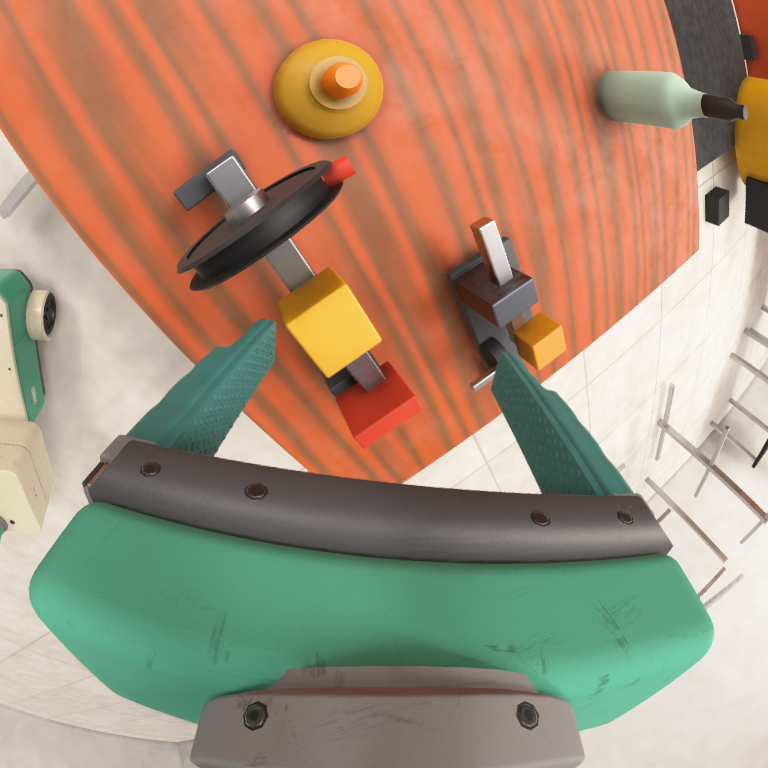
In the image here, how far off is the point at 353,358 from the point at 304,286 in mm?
60

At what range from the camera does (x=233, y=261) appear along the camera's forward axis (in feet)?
0.541

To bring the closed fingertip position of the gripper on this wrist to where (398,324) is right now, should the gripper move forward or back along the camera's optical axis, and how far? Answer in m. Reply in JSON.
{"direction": "forward", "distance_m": 0.187}

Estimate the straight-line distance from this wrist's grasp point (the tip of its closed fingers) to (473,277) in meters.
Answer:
0.193

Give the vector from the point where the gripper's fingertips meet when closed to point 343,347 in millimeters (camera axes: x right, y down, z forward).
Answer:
(-28, -8, 40)

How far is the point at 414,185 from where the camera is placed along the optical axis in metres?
0.320

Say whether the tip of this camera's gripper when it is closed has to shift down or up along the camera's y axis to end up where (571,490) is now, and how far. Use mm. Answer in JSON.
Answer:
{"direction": "down", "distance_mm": 51}

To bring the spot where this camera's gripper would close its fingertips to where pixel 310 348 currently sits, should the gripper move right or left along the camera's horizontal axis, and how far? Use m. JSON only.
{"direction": "left", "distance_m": 0.048}

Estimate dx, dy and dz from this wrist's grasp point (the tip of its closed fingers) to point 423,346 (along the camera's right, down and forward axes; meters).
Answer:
(0.042, -0.026, 0.214)

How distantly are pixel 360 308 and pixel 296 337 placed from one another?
4.4 cm

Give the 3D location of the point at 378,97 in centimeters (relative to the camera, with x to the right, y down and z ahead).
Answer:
(-0.4, -22.8, 24.9)

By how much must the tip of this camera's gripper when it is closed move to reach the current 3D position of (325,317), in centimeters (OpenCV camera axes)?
(-3.7, -2.5, 2.4)

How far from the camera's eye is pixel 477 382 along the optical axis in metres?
0.359

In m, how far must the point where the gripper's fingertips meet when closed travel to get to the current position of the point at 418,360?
0.225

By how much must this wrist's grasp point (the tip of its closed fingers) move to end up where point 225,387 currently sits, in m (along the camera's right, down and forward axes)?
(-0.059, 0.017, -0.075)

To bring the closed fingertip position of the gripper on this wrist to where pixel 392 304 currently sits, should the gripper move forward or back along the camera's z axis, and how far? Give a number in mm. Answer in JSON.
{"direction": "forward", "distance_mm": 172}

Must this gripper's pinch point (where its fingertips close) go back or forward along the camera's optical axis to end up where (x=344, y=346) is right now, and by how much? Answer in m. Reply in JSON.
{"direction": "forward", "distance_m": 0.040}

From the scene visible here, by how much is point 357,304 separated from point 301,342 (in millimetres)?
42

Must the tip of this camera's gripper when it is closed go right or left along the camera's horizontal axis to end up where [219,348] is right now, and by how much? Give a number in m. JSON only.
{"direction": "left", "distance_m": 0.072}

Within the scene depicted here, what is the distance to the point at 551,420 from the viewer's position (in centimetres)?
14.0
